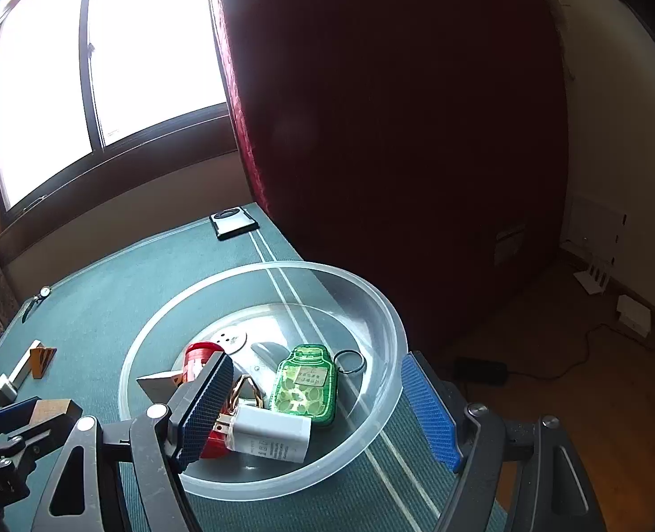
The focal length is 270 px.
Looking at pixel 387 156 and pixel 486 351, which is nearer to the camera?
pixel 387 156

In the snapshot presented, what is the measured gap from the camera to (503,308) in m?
1.09

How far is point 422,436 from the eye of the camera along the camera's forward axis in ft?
0.47

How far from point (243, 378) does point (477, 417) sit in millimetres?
143

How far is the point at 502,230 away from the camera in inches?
35.43

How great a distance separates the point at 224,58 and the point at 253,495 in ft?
2.40

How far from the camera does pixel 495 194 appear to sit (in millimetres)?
814

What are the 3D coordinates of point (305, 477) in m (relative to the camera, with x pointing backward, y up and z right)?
(-0.102, -0.100, -0.009)

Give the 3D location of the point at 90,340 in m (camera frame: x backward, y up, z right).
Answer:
(-0.249, -0.093, -0.309)

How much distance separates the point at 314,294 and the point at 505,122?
3.168 feet

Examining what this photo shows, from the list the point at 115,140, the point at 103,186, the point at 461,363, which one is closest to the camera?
the point at 103,186

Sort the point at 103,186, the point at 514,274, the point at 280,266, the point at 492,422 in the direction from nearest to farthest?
the point at 492,422, the point at 280,266, the point at 103,186, the point at 514,274

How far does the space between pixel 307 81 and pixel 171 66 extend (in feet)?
1.85

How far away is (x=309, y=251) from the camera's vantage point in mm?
606

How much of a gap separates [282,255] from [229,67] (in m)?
0.44

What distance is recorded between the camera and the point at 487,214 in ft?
2.71

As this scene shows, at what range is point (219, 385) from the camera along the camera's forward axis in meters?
0.10

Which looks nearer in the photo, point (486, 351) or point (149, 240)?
point (149, 240)

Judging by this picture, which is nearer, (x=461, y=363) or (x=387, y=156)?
(x=387, y=156)

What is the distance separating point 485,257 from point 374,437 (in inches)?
38.18

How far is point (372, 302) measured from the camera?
0.22 metres

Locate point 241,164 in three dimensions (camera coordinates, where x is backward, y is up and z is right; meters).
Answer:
(-0.720, 0.292, -0.241)

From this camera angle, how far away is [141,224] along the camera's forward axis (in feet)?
2.17
